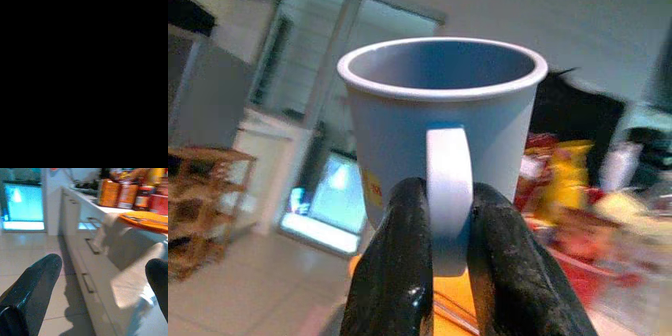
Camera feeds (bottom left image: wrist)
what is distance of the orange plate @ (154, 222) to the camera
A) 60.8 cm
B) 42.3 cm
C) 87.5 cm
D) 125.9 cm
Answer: B
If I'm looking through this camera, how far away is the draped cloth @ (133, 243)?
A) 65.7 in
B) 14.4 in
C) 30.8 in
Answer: B
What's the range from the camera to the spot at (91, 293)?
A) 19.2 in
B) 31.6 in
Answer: B
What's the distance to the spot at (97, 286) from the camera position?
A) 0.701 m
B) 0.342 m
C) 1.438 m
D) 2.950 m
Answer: A
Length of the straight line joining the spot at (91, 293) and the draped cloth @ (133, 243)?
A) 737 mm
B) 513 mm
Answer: B
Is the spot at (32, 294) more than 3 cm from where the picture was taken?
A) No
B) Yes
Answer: B
